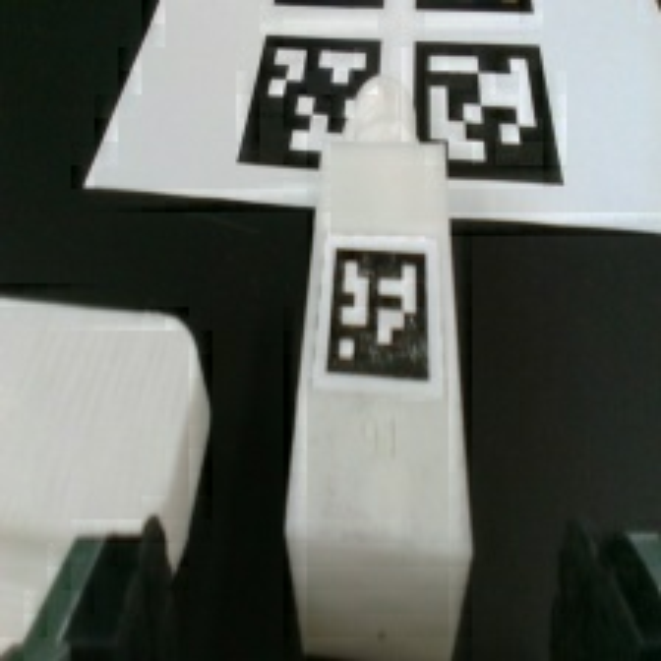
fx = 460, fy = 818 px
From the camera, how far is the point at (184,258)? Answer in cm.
The depth is 14.6 cm.
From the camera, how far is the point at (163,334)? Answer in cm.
The depth is 10.4 cm.
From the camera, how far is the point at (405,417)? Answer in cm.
The depth is 8.5 cm.
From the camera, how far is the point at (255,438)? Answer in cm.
The depth is 11.9 cm.
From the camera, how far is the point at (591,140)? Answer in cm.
The depth is 16.0 cm.
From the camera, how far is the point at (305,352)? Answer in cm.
The depth is 9.2 cm.
